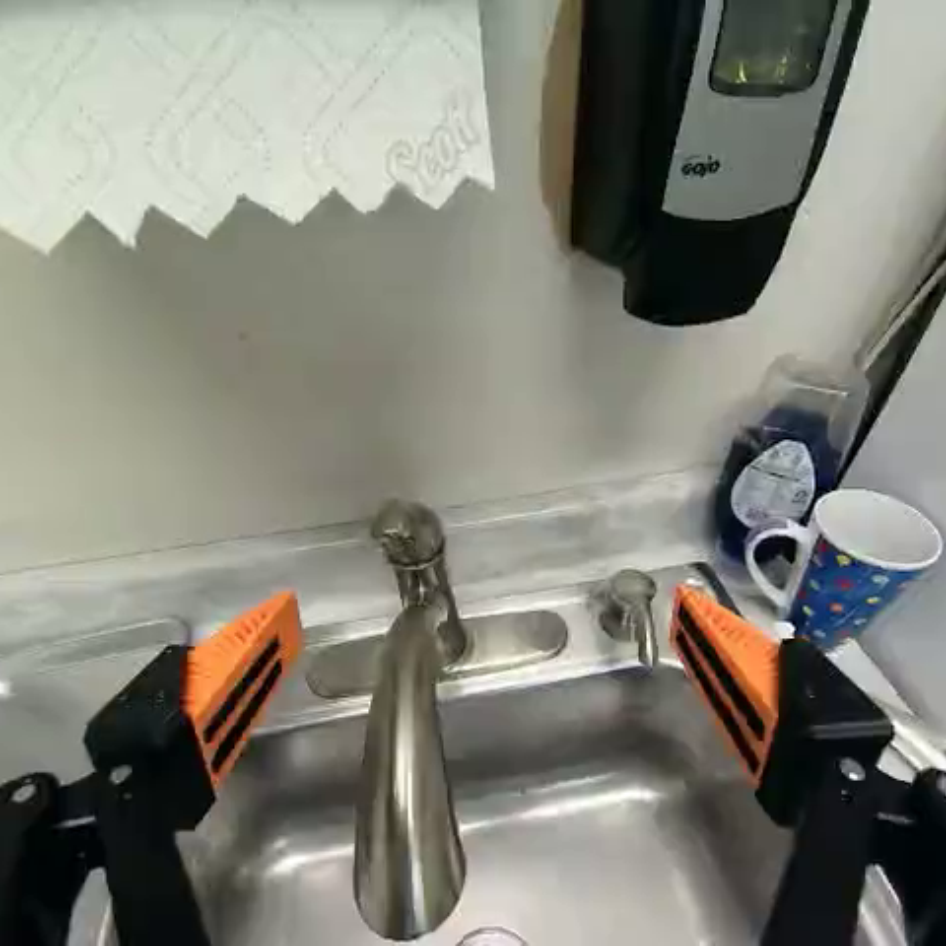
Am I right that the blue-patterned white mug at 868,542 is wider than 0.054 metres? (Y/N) Y.
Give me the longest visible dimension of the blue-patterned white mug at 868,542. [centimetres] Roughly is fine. That's around 13 centimetres.
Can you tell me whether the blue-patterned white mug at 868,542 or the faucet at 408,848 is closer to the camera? The faucet is the nearer one.
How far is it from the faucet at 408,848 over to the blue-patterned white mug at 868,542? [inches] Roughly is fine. Approximately 16 inches.
